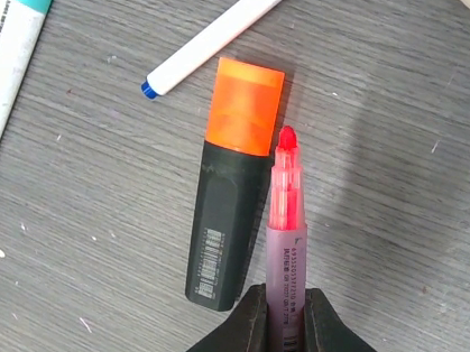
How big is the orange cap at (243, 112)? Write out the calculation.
Real size ≈ 3.2 cm
Endpoints: (236, 150), (252, 65)
Apparent size = √((252 - 236)² + (150 - 65)²) = 86 px
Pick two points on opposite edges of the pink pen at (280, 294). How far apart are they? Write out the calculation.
Real size ≈ 1.0 cm
Endpoints: (267, 294), (304, 295)
Apparent size = √((304 - 267)² + (295 - 294)²) = 37 px
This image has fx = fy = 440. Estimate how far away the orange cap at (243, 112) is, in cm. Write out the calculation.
Depth = focal length × real size / apparent size = 440 × 3.2 / 86 = 16.4 cm
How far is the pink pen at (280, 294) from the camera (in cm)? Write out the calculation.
Depth = focal length × real size / apparent size = 440 × 1.0 / 37 = 11.9 cm
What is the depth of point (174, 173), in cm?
19.9
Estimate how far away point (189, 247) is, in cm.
20.7
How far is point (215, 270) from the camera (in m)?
0.19
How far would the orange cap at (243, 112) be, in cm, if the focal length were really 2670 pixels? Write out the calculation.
Depth = focal length × real size / apparent size = 2670 × 3.2 / 86 = 99.3 cm
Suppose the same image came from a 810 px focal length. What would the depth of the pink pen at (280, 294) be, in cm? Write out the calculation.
Depth = focal length × real size / apparent size = 810 × 1.0 / 37 = 21.9 cm
